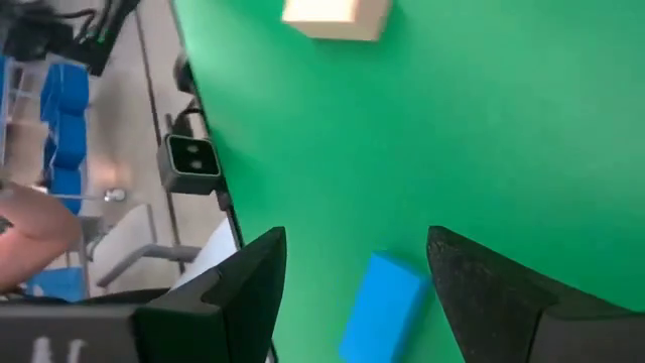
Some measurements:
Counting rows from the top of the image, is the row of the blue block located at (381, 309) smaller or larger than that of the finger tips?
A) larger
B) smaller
A) larger
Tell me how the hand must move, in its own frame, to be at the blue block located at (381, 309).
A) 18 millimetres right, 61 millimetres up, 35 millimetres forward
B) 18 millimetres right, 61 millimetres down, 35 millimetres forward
B) 18 millimetres right, 61 millimetres down, 35 millimetres forward
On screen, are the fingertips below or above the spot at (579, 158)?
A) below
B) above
A) below
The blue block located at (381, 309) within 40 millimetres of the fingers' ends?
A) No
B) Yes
A) No
